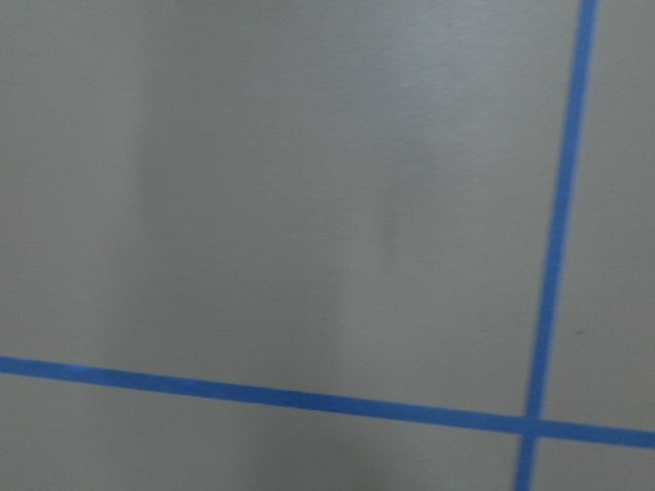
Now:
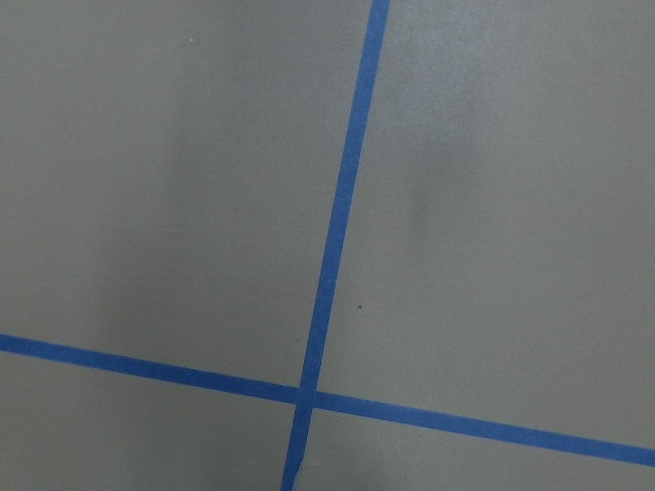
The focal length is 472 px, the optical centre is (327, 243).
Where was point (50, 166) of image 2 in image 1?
[266, 214]
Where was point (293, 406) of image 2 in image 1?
[519, 436]
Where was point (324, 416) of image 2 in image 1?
[553, 443]
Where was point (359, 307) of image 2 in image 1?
[578, 331]
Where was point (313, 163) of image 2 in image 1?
[522, 193]
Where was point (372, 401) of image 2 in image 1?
[598, 424]
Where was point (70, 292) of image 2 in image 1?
[292, 336]
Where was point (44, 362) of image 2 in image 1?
[270, 408]
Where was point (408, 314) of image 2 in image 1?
[627, 335]
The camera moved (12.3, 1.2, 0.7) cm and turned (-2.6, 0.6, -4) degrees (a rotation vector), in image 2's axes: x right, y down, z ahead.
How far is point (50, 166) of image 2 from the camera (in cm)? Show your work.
Same point in image 1: (266, 214)
Lens distortion: small
Corrected for the turn = (266, 214) rotated by (2.6, -0.6, 4) degrees = (264, 188)
Shift in x = 264 − 50 = 214 px
Pixels from centre = 264 − 327 = -63 px
Depth = (focal length × move right − pixels from centre × move ahead) / shift = (472 × 12.3 − (-63) × 0.7) / 214 = (5805.6 − (-44.1)) / 214 = 5849.7 / 214 = 27.3 cm
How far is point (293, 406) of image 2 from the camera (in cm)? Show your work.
Same point in image 1: (519, 436)
Lens distortion: small
Corrected for the turn = (519, 436) rotated by (2.6, -0.6, 4) degrees = (497, 423)
Shift in x = 497 − 293 = 204 px
Pixels from centre = 497 − 327 = 170 px
Depth = (focal length × move right − pixels from centre × move ahead) / shift = (472 × 12.3 − 170 × 0.7) / 204 = (5805.6 − 119) / 204 = 5686.6 / 204 = 27.9 cm
